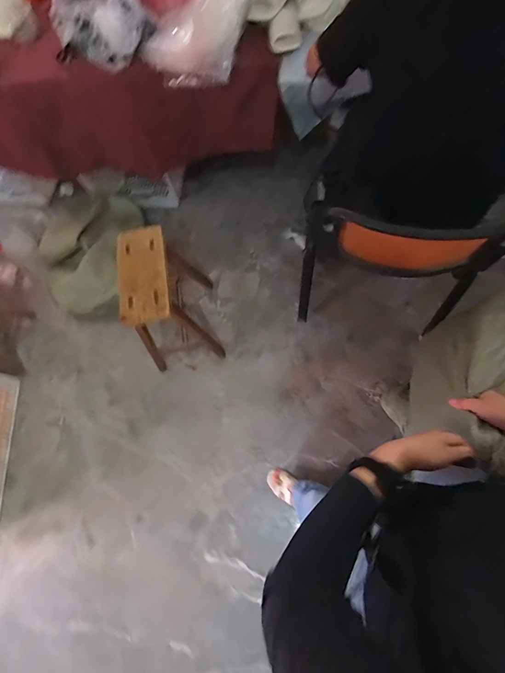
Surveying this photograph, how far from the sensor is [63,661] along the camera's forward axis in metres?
1.124

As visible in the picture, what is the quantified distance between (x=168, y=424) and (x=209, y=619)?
0.660 metres

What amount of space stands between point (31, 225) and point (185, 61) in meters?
1.327

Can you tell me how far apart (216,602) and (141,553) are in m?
0.312

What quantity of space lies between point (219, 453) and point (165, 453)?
0.704 feet

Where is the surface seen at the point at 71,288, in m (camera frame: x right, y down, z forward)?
(-0.774, -0.204, 1.395)

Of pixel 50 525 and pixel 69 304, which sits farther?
pixel 69 304

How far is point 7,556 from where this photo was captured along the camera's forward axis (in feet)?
3.901

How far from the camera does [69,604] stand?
1162 mm

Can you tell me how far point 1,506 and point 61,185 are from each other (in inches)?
55.81

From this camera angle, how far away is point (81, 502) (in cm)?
121.9

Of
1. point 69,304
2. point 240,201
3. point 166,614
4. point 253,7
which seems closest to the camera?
point 253,7

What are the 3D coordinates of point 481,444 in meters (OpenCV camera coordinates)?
(0.338, 0.160, 0.481)

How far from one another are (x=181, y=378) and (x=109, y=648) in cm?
94.4

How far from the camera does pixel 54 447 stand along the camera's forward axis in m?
1.323

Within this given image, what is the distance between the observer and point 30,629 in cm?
115.0

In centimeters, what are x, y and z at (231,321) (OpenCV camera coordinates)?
(-8.9, -6.4, 138.8)

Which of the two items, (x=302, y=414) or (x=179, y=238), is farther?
(x=179, y=238)

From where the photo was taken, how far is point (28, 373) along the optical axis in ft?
4.527

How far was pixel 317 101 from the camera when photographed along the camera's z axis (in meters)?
1.039

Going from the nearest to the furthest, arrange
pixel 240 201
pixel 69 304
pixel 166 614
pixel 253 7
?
1. pixel 253 7
2. pixel 166 614
3. pixel 69 304
4. pixel 240 201

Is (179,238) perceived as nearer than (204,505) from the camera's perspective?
No

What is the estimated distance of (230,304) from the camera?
140.1 cm
